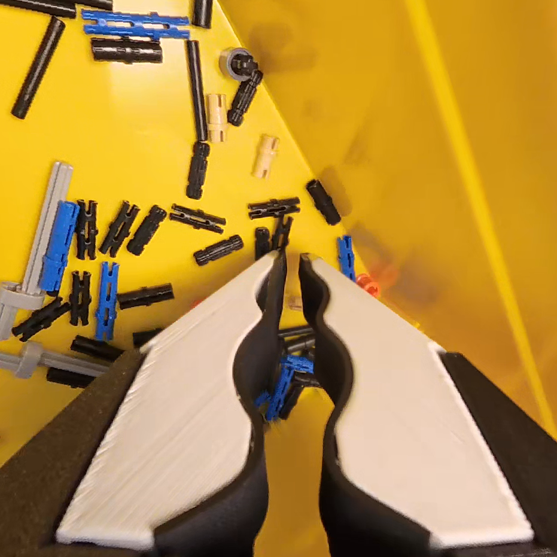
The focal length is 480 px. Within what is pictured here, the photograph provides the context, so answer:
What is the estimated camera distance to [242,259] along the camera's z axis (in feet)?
0.51

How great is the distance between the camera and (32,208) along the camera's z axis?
129 millimetres

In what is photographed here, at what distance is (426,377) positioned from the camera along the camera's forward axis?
88mm

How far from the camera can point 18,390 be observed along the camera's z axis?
0.481 ft

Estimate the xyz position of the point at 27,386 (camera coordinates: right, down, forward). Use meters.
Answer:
(-0.076, 0.033, 0.147)

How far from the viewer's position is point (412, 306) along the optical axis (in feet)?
0.50

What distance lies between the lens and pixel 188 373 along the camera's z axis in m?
0.09

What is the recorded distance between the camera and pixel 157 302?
15.0 centimetres

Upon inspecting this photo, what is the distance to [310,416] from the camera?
19.0 cm

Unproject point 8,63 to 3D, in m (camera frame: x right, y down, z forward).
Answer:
(-0.061, -0.048, 0.116)

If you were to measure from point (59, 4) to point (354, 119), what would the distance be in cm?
7.0

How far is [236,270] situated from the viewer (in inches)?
6.11

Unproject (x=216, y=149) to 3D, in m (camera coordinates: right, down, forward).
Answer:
(-0.017, -0.035, 0.139)

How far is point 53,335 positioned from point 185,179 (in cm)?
5.9
